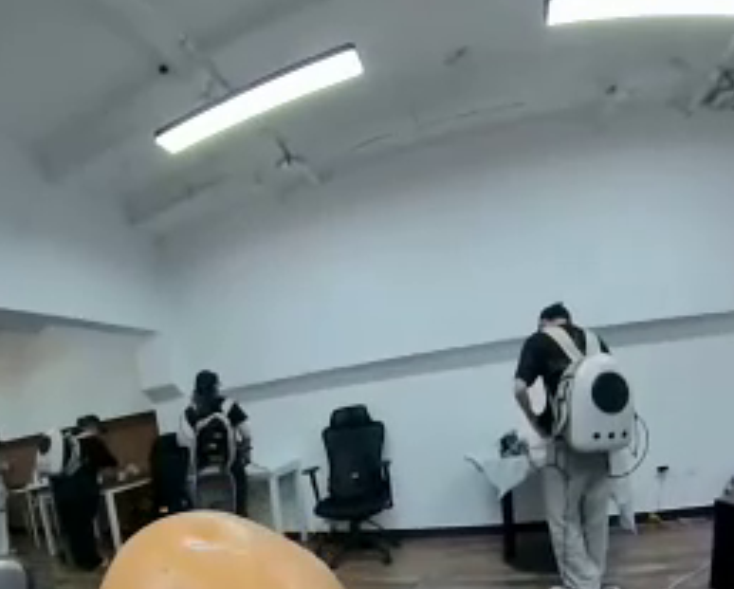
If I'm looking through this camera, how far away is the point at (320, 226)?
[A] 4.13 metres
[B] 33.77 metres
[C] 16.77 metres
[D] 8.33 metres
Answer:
A
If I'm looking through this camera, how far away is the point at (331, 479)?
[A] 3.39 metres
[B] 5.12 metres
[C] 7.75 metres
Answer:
A
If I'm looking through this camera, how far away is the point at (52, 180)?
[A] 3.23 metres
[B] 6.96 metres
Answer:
A
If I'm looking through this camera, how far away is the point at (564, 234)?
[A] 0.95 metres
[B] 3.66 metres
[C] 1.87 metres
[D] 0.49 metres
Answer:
B
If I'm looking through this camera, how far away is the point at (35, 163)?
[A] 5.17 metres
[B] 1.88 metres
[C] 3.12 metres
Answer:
C
